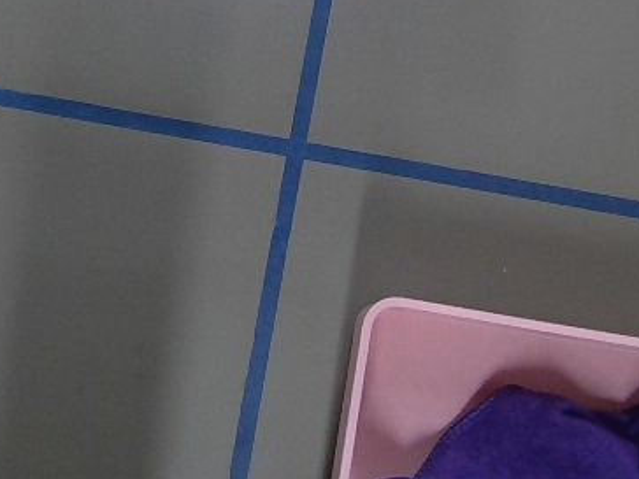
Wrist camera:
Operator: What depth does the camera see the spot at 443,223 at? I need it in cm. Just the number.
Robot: 46.2
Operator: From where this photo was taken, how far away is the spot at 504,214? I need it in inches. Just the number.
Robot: 18.3
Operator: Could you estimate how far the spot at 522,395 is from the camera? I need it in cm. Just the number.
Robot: 43.7
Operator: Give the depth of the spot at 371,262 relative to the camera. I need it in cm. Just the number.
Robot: 46.0
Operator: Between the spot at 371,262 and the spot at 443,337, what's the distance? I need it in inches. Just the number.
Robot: 2.2
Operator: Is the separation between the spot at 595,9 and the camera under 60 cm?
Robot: Yes
